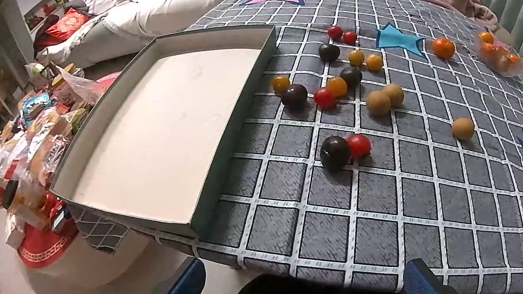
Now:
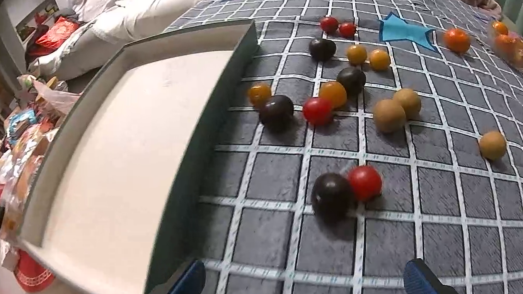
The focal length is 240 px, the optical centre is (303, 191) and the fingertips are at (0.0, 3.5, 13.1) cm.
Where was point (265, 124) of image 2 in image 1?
[285, 104]
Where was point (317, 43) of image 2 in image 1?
[325, 47]
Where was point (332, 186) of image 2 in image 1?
[335, 143]
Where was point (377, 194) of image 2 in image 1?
[367, 154]
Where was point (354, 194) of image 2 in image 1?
[351, 152]
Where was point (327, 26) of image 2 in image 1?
[333, 34]
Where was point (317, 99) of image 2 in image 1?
[325, 88]
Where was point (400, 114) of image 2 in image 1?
[386, 102]
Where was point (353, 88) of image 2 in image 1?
[352, 82]
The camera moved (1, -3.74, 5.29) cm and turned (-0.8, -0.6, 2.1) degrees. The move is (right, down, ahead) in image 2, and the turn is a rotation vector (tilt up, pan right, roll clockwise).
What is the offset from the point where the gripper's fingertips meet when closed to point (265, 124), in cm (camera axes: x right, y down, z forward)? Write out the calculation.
Same point in image 1: (285, 104)
Lens distortion: too large to triangulate
Depth by eye ≈ 16.6 cm
Right of the camera ≈ -2.7 cm
Down from the camera ≈ -4.8 cm
Offset = (right, down, depth) - fingertips = (-2.7, -4.8, 16.6) - (0.0, 3.5, 13.1) = (-2.7, -8.3, 3.5) cm
Is that point where the fingertips would close? no
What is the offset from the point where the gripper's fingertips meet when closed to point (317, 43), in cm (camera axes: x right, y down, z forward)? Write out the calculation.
Same point in image 1: (325, 47)
Lens distortion: too large to triangulate
Depth by eye ≈ 20.4 cm
Right of the camera ≈ 1.5 cm
Down from the camera ≈ -14.6 cm
Offset = (right, down, depth) - fingertips = (1.5, -14.6, 20.4) - (0.0, 3.5, 13.1) = (1.5, -18.1, 7.3) cm
Is that point where the fingertips would close? no
